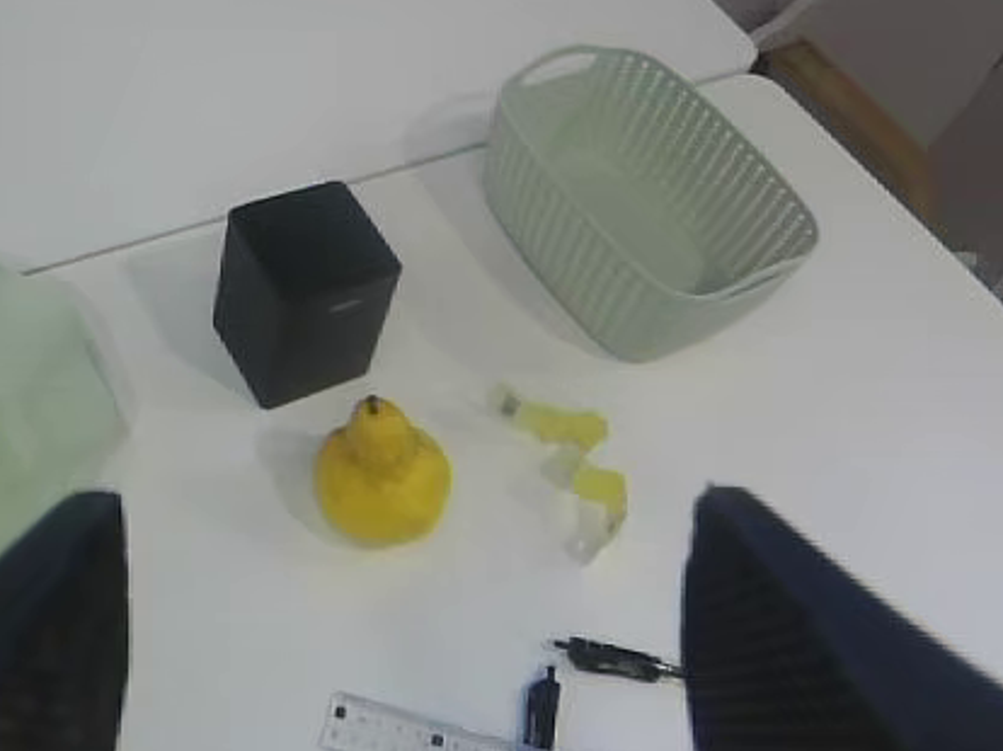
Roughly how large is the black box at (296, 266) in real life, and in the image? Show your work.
True span ≈ 12.1 cm
Edge pixels: (271, 197), (338, 382)
Span in pixels = √((338 - 271)² + (382 - 197)²) = 197 px
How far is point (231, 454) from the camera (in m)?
0.68
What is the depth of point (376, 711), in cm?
59.8
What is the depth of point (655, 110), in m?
0.86
